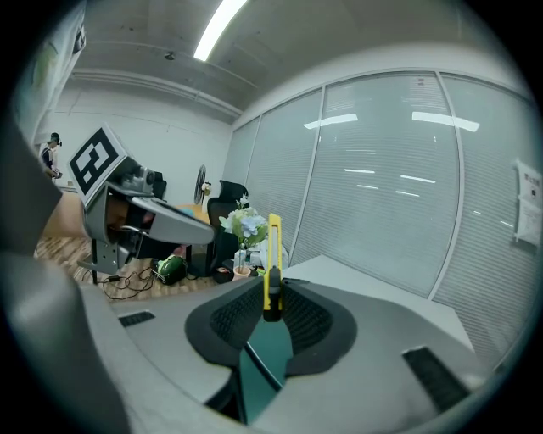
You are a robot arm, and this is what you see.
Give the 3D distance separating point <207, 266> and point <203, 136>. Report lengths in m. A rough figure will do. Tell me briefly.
Approximately 2.7 m.
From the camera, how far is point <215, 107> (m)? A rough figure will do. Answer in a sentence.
That's 2.1 m.
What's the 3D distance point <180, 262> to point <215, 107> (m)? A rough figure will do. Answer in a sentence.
They're about 3.0 m apart.
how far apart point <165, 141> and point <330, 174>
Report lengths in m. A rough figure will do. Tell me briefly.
About 3.1 m.
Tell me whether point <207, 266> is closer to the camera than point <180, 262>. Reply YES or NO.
NO
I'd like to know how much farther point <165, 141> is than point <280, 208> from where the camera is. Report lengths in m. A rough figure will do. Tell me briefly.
Approximately 0.6 m.
